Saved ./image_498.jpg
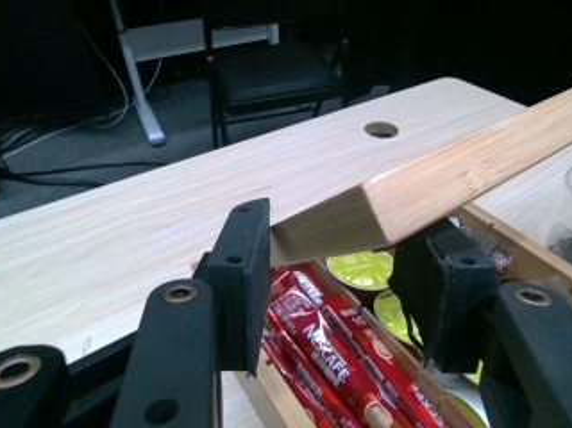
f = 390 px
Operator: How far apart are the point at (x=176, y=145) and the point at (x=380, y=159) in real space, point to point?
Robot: 143.0 centimetres
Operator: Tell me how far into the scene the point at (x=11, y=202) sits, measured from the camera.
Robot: 148.8 centimetres
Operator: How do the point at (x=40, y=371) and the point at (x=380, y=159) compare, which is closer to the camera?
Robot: the point at (x=40, y=371)
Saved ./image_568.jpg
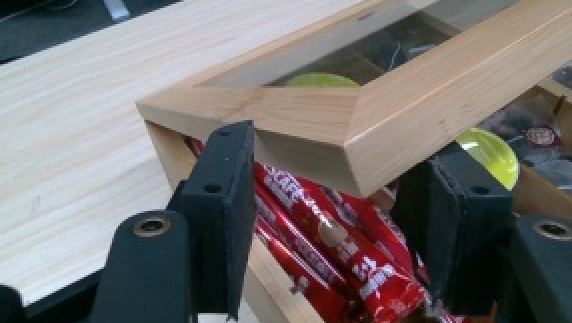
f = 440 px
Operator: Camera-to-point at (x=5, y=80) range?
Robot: 43.8 centimetres
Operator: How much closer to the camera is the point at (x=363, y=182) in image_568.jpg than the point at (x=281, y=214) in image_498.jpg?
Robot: 35.1 centimetres
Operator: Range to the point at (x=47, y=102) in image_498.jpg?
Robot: 175.0 centimetres
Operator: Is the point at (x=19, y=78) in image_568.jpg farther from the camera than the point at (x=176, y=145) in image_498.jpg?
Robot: no
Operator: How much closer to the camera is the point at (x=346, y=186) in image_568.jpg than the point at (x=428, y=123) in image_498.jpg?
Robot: 49.5 centimetres
